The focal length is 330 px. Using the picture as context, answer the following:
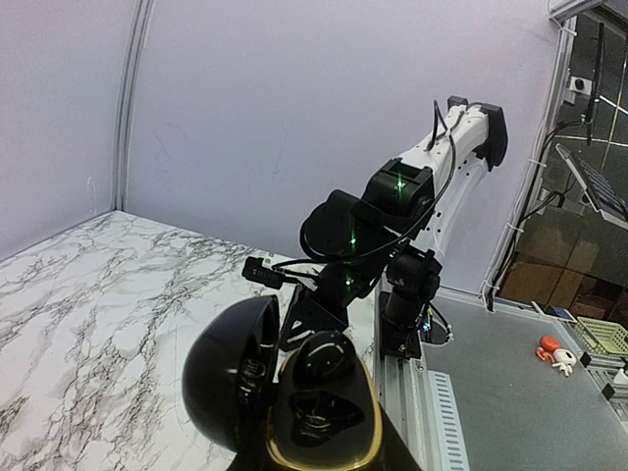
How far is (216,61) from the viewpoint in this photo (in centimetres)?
67.7

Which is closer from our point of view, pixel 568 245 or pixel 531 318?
pixel 531 318

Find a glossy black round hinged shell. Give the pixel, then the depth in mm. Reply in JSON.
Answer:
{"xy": [286, 393], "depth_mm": 77}

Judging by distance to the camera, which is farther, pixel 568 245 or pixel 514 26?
pixel 568 245

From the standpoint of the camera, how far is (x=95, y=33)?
0.539 meters

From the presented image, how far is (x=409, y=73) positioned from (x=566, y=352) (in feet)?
2.247

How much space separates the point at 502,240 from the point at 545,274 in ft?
7.249

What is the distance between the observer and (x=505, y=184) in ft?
2.189

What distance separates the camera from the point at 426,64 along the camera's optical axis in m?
0.613

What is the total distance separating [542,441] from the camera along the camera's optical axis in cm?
34.5

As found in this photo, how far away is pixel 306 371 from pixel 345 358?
0.037 ft

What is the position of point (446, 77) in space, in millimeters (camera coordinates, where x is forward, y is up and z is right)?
(615, 354, 272)

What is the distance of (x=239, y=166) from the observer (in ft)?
2.478

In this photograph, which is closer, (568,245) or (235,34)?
(235,34)

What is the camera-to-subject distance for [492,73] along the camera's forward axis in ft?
1.941

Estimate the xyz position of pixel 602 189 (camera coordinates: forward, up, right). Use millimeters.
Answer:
(571, 122, 659)

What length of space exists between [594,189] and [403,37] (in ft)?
1.682

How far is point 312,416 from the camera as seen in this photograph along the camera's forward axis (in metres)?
0.071
